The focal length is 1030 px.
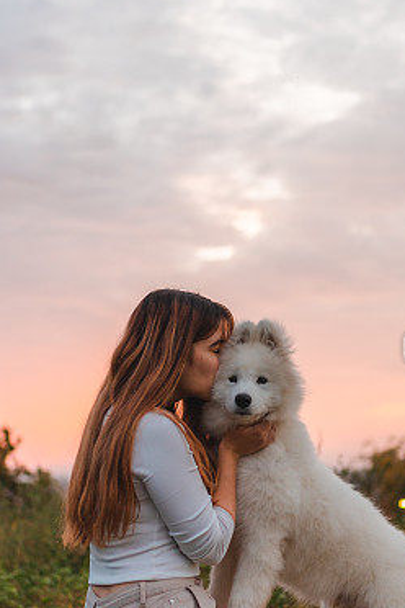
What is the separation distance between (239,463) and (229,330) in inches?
22.2

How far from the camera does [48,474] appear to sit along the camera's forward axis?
39.5 feet

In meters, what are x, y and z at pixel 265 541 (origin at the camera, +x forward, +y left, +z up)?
(4.15, -0.26, -0.97)

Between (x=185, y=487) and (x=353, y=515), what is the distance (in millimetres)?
912

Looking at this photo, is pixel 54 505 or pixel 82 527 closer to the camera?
pixel 82 527

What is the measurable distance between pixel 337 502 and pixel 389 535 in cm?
28

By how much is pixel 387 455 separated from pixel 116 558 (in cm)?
736

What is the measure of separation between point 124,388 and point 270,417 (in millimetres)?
775

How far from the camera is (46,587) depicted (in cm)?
870

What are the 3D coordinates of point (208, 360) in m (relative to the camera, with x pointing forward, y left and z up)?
(4.15, -0.02, -0.23)

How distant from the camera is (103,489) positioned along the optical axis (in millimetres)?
3702

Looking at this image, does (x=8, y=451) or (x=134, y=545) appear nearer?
(x=134, y=545)

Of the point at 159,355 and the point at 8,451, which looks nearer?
the point at 159,355

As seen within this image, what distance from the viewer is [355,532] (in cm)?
421

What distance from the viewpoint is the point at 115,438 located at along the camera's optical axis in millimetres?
3736

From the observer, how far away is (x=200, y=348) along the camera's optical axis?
4091 mm

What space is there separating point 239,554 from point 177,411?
2.13 ft

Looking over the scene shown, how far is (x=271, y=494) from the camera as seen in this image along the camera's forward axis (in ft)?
13.7

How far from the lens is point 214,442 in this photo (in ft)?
14.6

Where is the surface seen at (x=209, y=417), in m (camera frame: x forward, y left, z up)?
(4.43, -0.03, -0.49)

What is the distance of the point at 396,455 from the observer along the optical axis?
1078cm
